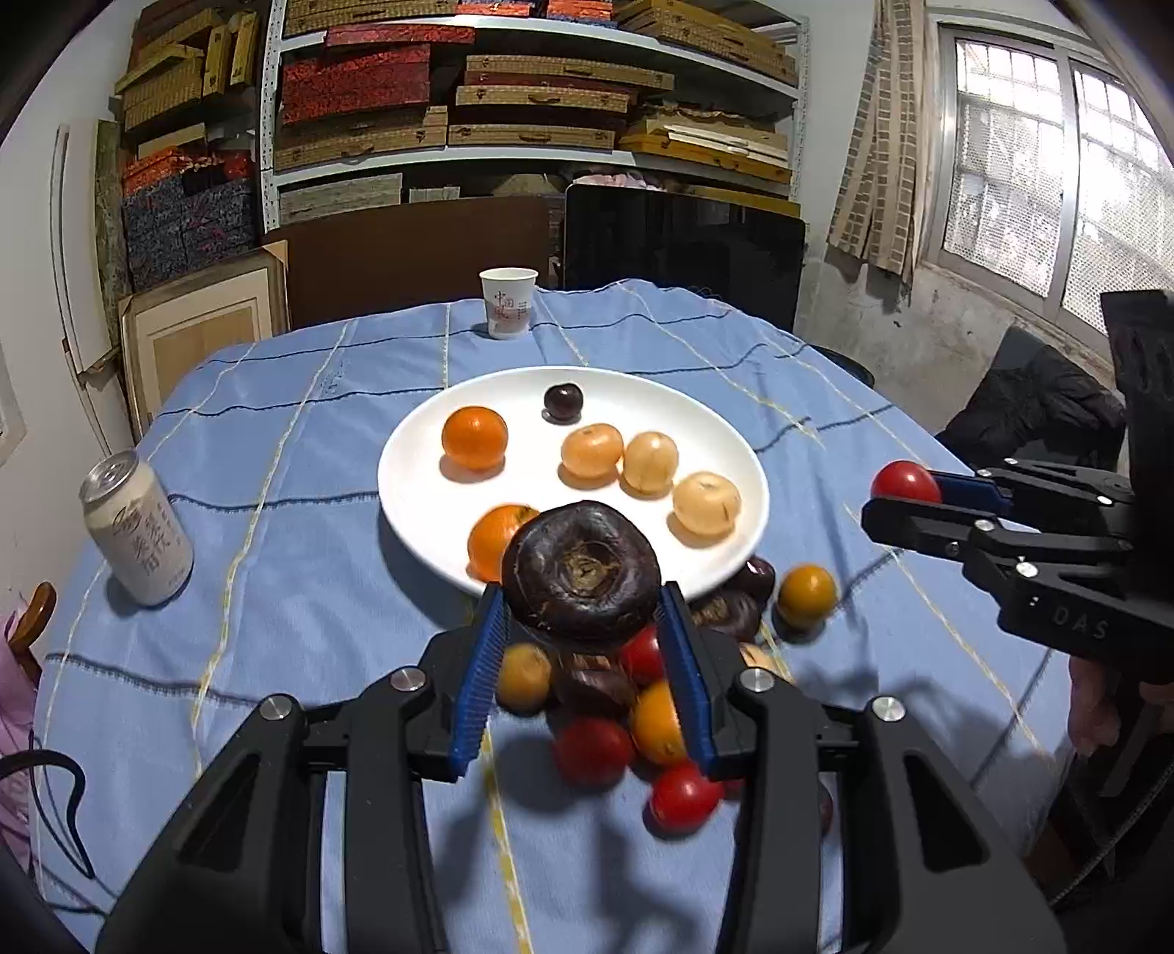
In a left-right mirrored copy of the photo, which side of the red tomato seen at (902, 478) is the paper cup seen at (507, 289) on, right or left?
right
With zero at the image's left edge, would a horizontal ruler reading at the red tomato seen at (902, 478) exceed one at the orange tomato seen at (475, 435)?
yes
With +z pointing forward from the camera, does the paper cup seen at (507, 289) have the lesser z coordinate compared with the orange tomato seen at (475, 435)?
no
